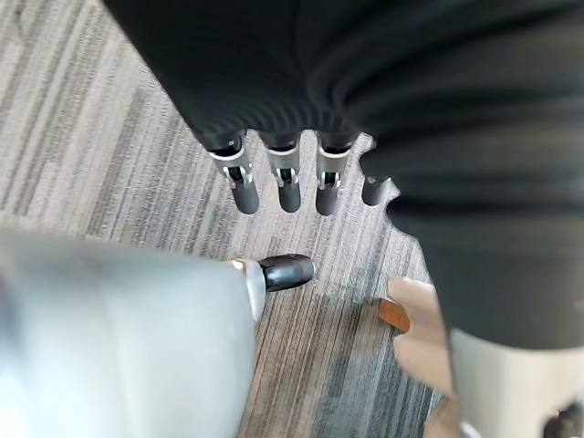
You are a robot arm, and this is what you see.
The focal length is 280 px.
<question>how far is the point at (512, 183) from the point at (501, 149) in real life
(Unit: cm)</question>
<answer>~0.7 cm</answer>
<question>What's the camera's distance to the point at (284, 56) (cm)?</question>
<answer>~6.1 cm</answer>
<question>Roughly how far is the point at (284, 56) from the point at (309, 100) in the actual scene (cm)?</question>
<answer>~1.5 cm</answer>
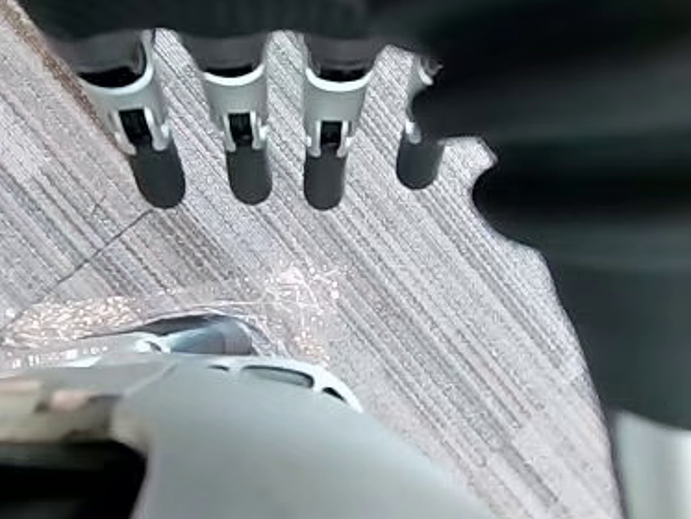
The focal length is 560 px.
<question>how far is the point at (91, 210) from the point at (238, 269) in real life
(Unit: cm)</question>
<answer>~14.8 cm</answer>
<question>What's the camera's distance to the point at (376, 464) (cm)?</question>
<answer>~10.2 cm</answer>
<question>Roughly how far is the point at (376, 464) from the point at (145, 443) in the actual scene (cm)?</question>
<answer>~4.3 cm</answer>
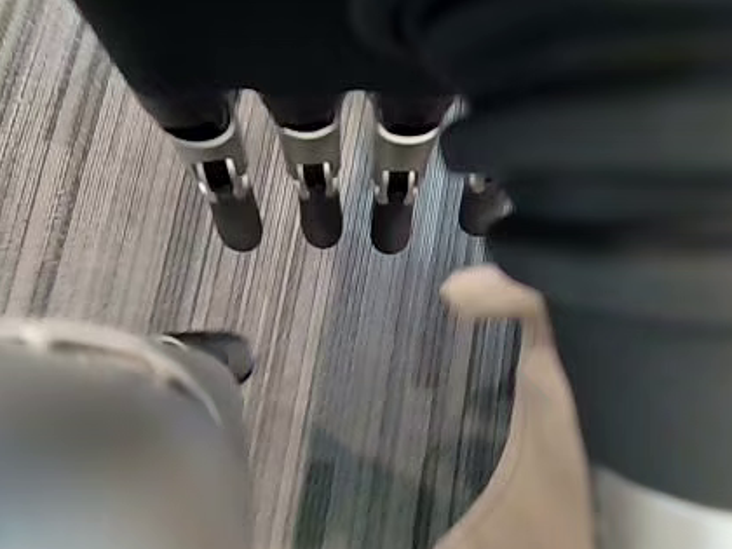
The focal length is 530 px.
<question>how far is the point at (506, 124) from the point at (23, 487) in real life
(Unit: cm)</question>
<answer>~13.0 cm</answer>
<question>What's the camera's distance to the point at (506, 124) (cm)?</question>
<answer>~6.2 cm</answer>
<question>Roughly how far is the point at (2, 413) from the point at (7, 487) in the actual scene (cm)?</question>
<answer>~2.0 cm</answer>
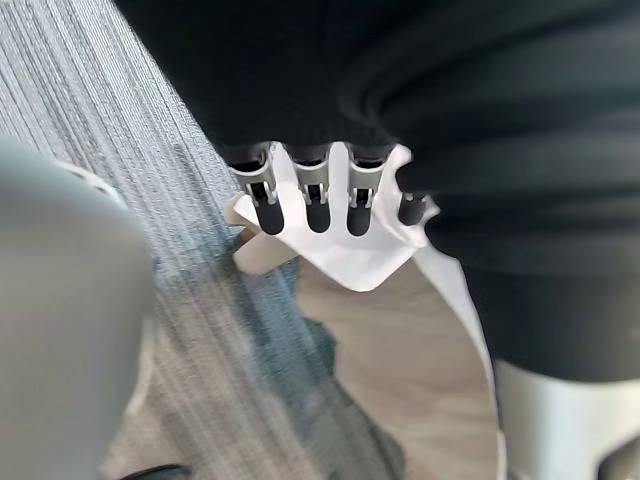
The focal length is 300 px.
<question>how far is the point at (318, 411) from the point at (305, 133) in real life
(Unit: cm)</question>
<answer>~63.4 cm</answer>
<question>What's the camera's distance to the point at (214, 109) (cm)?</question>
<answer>~7.6 cm</answer>
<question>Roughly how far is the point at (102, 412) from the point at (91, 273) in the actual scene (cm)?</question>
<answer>~7.2 cm</answer>
